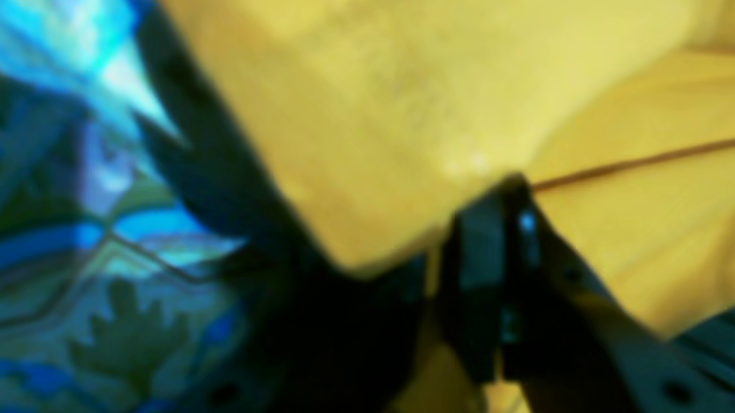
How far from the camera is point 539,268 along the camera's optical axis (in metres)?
0.086

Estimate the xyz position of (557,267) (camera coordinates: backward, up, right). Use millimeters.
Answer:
(-85, -11, 33)

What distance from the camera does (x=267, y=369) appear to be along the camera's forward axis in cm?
7.1

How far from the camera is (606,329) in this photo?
0.068 m

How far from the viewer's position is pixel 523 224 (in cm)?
9.5

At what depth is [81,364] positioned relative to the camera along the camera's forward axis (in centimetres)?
9.8

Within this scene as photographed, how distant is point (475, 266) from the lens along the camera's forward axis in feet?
0.290

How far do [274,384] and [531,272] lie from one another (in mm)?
46

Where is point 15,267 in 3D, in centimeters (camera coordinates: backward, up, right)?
(-9.2, -1.0, -5.4)

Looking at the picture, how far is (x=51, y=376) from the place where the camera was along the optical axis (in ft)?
0.319

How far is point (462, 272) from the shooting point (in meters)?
0.089

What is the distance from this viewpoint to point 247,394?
0.220 feet

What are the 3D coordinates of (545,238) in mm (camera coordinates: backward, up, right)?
(-93, -6, 34)
